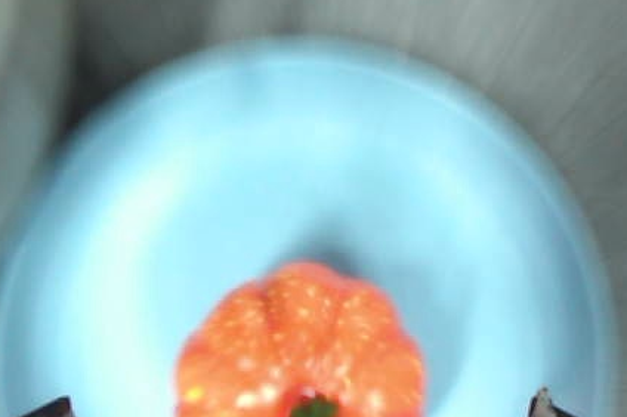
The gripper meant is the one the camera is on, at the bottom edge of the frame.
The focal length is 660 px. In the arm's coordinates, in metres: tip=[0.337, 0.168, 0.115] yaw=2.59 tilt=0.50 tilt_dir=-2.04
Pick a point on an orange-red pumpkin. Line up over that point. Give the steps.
Orange-red pumpkin: pixel (302, 394)
Spot straight below the gripper: (308, 404)
Gap right in the picture ≈ -0.002 m
Gap up in the picture ≈ 0.003 m
Picture right, in the arm's axes = (cos(yaw), sin(yaw)) = (cos(2.59), sin(2.59)) = (-0.852, 0.524)
Picture up, in the arm's axes = (-sin(yaw), cos(yaw)) = (-0.524, -0.852)
Move = gap right × picture right + gap up × picture up = -0.002 × (-0.852, 0.524) + 0.003 × (-0.524, -0.852) = (0.000, -0.004) m
New position = tip + move = (0.337, 0.168) + (0.000, -0.004) = (0.337, 0.164) m
Length of the move = √(0.000² + (-0.004)²) = 0.004 m
Lined up to begin with (within 0.02 m)? 0.004 < 0.02, so yes
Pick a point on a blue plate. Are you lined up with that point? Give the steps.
Blue plate: pixel (263, 172)
Spot straight below the gripper: (308, 404)
Gap right in the picture ≈ -0.018 m
Gap up in the picture ≈ 0.079 m
Picture right, in the arm's axes = (cos(yaw), sin(yaw)) = (cos(2.59), sin(2.59)) = (-0.852, 0.524)
Picture up, in the arm's axes = (-sin(yaw), cos(yaw)) = (-0.524, -0.852)
Move = gap right × picture right + gap up × picture up = -0.018 × (-0.852, 0.524) + 0.079 × (-0.524, -0.852) = (-0.026, -0.077) m
New position = tip + move = (0.337, 0.168) + (-0.026, -0.077) = (0.311, 0.091) m
Length of the move = √((-0.026)² + (-0.077)²) = 0.081 m
Lined up (within 0.02 m)? 0.081 ≥ 0.02, so no
